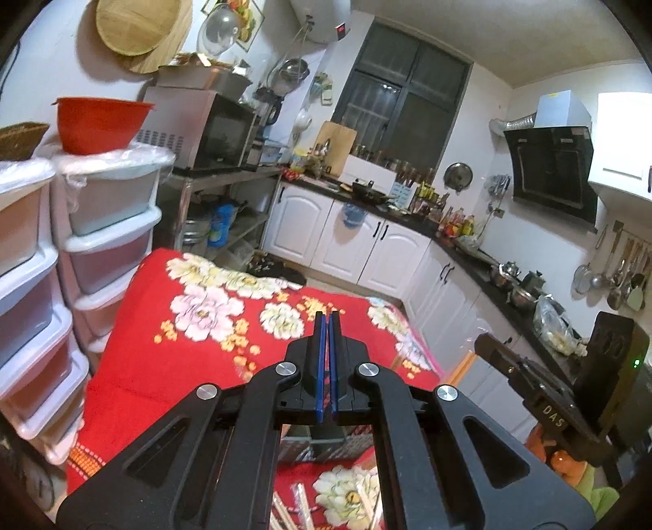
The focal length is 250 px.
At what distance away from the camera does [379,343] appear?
2.066 ft

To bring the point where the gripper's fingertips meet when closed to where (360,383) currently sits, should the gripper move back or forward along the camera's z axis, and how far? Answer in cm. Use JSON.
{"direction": "back", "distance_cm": 5.6}

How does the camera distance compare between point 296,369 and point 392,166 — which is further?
point 392,166

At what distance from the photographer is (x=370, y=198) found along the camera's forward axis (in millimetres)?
1796

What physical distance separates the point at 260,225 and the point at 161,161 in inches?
53.99

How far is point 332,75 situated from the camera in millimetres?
1871

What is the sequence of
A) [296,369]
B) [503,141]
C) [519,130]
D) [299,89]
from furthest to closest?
[503,141] → [299,89] → [519,130] → [296,369]

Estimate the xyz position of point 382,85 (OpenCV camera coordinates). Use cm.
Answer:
(57.1, -175.3, 203.2)

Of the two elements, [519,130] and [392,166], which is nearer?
[519,130]

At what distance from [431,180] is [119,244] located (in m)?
2.431

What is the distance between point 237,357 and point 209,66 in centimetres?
81.7

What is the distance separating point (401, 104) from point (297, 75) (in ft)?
3.621

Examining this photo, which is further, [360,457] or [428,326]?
[428,326]

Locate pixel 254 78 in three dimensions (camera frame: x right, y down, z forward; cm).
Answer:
(-48.6, -124.3, 134.5)

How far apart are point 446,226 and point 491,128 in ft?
3.969

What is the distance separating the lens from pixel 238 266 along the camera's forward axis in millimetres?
1413

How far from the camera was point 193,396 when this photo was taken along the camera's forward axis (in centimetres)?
6.2

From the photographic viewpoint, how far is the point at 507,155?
1.765 metres

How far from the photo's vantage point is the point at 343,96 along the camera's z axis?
2.059 metres

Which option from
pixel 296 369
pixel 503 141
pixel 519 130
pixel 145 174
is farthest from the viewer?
pixel 503 141

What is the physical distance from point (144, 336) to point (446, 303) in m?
1.489

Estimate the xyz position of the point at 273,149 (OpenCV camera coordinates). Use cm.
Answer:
(-33.5, -71.0, 148.6)

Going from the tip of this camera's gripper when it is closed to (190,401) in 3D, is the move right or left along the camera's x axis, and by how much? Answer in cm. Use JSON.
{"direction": "left", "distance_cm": 4.1}

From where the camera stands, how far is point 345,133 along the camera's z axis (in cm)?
208.8

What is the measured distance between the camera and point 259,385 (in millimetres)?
70

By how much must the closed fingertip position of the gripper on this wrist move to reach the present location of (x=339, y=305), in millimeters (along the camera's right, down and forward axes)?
(40, 94, 586)

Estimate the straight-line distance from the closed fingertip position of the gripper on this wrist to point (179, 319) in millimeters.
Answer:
448
